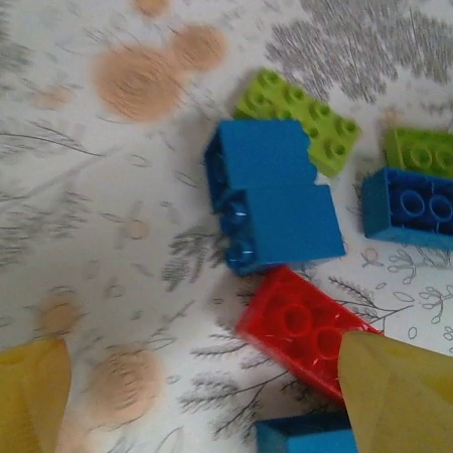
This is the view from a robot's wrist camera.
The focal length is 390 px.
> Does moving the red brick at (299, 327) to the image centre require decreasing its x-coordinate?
Yes.
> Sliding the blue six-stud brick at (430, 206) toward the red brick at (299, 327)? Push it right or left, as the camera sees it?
Left.
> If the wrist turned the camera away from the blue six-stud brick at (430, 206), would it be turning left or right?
Left.
